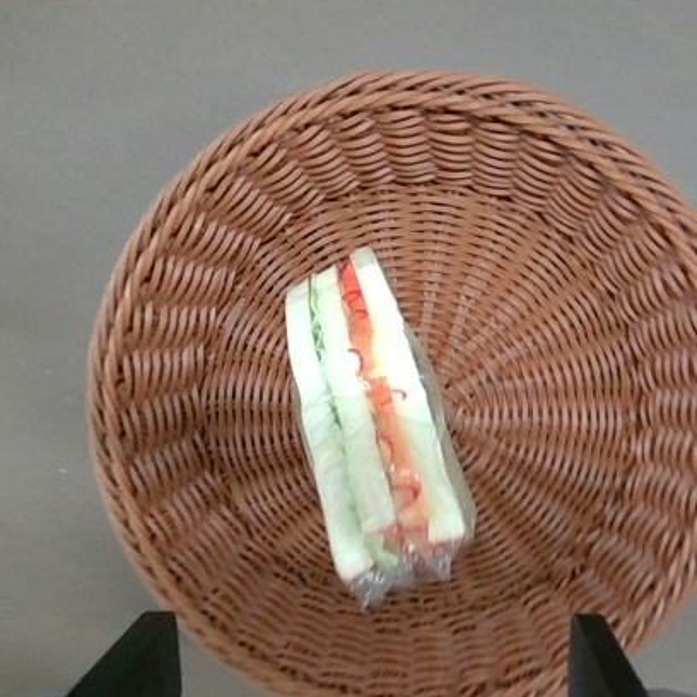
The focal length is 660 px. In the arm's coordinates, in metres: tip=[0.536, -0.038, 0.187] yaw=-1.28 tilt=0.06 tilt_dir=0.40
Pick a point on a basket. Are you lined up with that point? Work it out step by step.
Basket: at (593, 386)
Where the gripper would land: (392, 550)
Error right in the image ~ 0.094 m
Error up in the image ~ 0.047 m
Image right, in the arm's axes = (cos(yaw), sin(yaw)) = (cos(-1.28), sin(-1.28)) = (0.287, -0.958)
Image up, in the arm's axes = (-sin(yaw), cos(yaw)) = (0.958, 0.287)
Move = error right * image right + error up * image up = 0.094 * (0.287, -0.958) + 0.047 * (0.958, 0.287) = (0.072, -0.077) m
Target = tip + move = (0.536, -0.038) + (0.072, -0.077) = (0.608, -0.115) m
Distance to move = sqrt(0.072**2 + (-0.077)**2) = 0.105 m
Lined up (within 0.02 m)? 0.105 >= 0.02, so no
